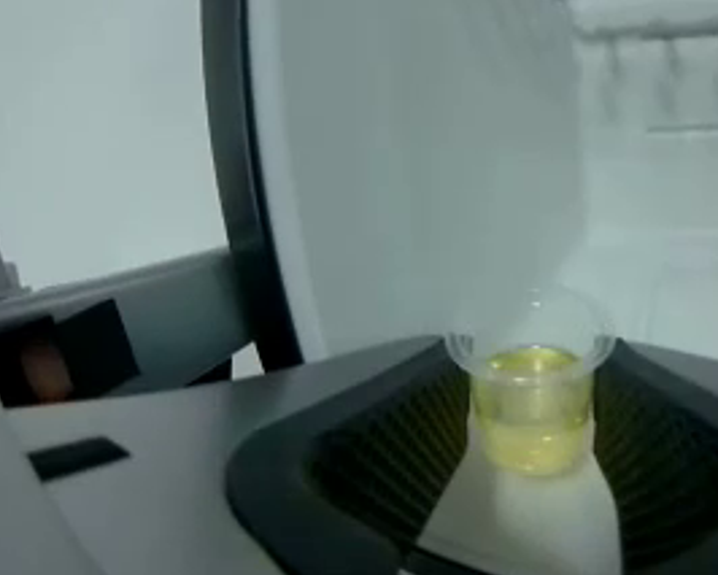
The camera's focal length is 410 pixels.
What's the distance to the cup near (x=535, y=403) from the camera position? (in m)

approx. 0.105 meters

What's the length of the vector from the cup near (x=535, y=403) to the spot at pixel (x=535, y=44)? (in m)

approx. 0.154 meters

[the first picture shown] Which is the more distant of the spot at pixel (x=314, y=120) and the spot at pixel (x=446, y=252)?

the spot at pixel (x=446, y=252)

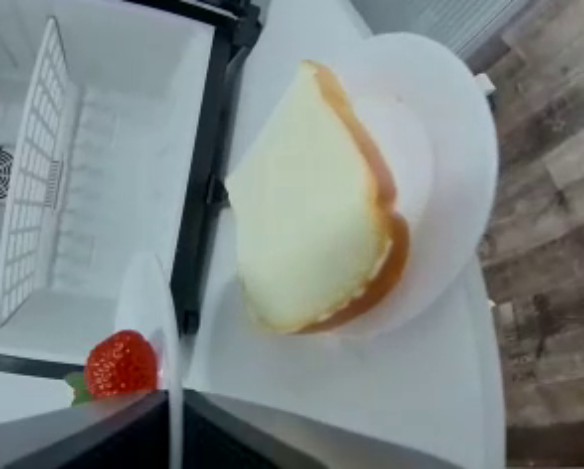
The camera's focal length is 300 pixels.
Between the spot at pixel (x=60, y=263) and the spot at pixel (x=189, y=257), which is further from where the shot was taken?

the spot at pixel (x=60, y=263)

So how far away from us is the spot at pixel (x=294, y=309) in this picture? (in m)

approx. 0.139 meters

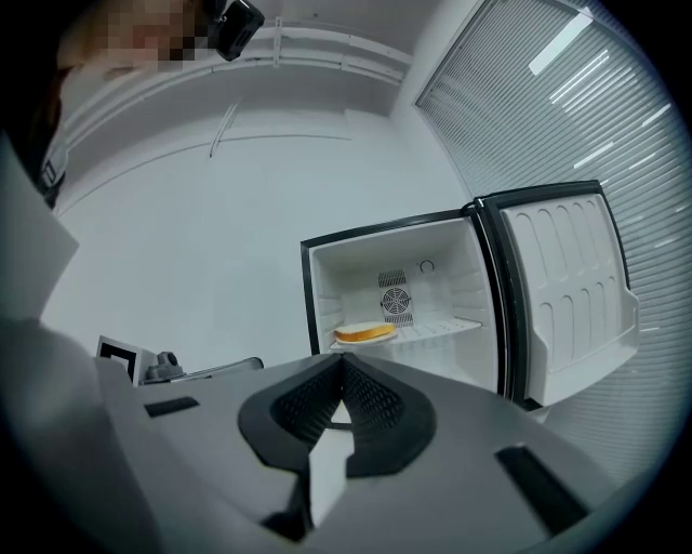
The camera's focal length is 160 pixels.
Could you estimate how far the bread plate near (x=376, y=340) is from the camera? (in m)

approx. 0.356 meters

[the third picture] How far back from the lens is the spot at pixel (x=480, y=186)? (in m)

approx. 0.632 meters

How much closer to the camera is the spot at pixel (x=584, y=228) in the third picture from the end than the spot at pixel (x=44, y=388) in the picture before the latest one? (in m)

0.169 meters

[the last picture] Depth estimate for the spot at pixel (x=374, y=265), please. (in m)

approx. 0.543 meters

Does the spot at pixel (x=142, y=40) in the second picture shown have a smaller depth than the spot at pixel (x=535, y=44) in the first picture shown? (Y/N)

N

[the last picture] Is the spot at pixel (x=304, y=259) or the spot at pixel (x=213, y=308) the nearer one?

the spot at pixel (x=304, y=259)

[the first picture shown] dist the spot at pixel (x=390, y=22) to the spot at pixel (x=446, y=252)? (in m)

approx. 0.069 meters

